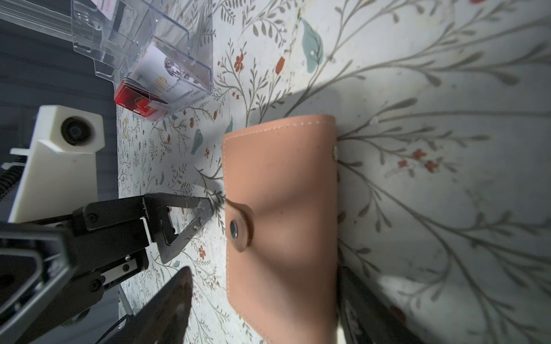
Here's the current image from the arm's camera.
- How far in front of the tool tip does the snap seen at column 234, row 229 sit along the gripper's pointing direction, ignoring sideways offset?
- 0.8 inches
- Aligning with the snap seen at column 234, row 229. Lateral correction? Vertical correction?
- Left by 0.6 inches, up by 0.4 inches
